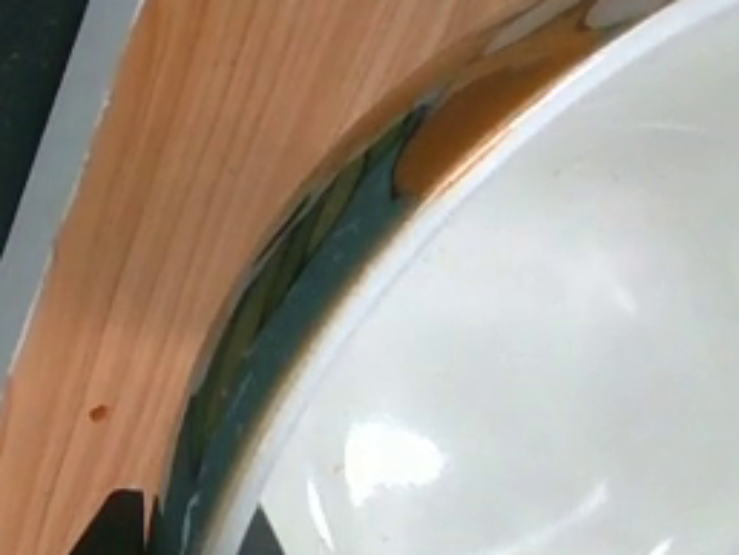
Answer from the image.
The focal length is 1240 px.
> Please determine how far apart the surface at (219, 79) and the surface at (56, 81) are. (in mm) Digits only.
32
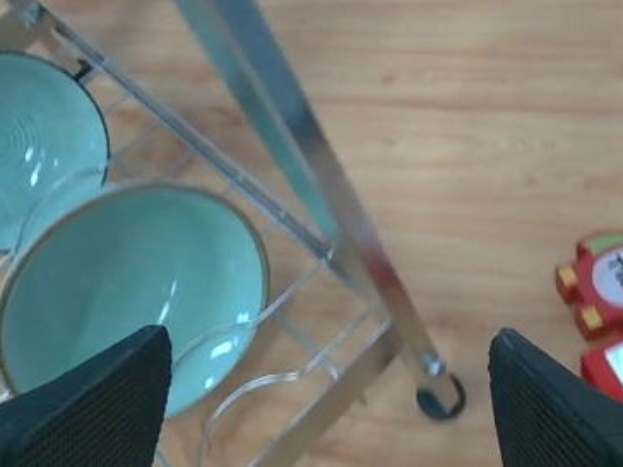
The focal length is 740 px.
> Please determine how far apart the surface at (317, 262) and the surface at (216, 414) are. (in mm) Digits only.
99
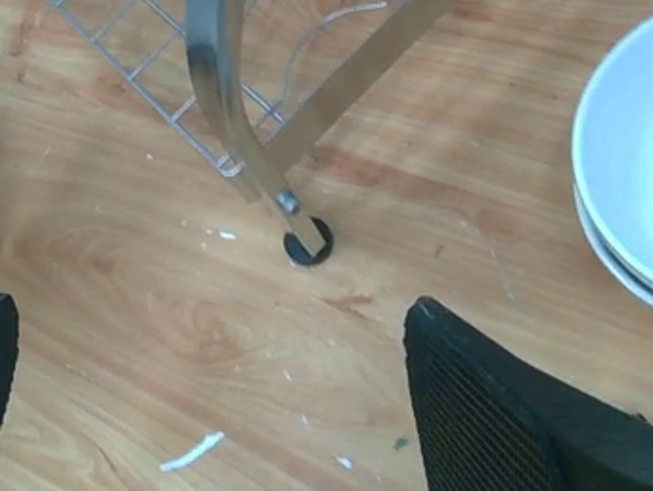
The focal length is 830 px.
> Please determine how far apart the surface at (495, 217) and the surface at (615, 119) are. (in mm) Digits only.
94
